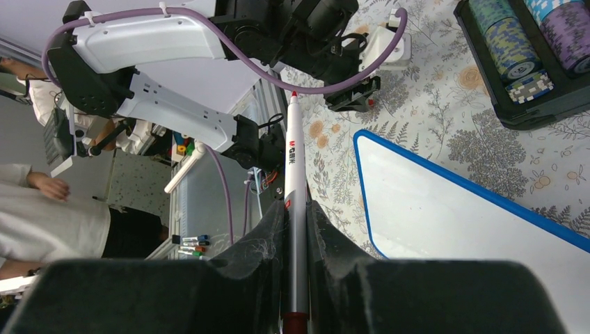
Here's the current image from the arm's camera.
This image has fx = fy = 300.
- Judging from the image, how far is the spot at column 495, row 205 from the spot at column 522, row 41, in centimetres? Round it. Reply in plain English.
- The distance separating the spot at column 495, row 205 and the spot at column 522, row 41 is roughly 25 cm.
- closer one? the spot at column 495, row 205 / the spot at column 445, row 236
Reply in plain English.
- The spot at column 495, row 205 and the spot at column 445, row 236 differ in depth, and the closer of them is the spot at column 495, row 205.
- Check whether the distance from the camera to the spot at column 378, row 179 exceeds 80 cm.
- no
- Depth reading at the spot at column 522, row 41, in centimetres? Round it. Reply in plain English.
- The spot at column 522, row 41 lies at roughly 34 cm from the camera.
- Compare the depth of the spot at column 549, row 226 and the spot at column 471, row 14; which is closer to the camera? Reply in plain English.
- Measured from the camera, the closer of the spot at column 549, row 226 and the spot at column 471, row 14 is the spot at column 549, row 226.
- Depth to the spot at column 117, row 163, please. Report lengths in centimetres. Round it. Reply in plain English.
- The camera is separated from the spot at column 117, row 163 by 246 cm.
